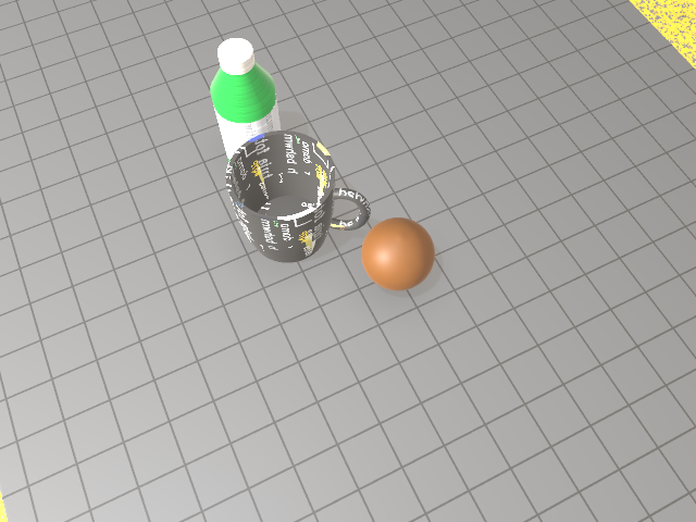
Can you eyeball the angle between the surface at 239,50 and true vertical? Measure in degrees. approx. 90°
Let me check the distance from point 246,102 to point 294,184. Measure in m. approx. 0.100 m
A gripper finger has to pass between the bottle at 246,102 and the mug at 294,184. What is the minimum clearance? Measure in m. approx. 0.020 m
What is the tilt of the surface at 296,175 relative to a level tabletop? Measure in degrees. approx. 83°
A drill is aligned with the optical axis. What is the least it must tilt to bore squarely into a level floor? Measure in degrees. approx. 27°
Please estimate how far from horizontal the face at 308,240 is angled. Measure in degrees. approx. 85°
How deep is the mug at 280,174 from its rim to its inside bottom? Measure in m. approx. 0.088 m
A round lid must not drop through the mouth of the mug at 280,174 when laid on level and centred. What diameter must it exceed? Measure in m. approx. 0.085 m
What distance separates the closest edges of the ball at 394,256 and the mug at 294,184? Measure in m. approx. 0.008 m
